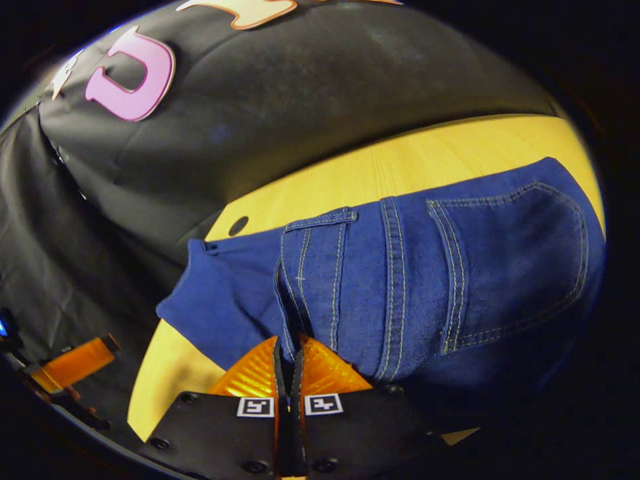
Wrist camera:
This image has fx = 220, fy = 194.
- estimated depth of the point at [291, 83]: 22.2cm.
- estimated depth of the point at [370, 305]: 11.4cm.
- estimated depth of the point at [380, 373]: 9.1cm.
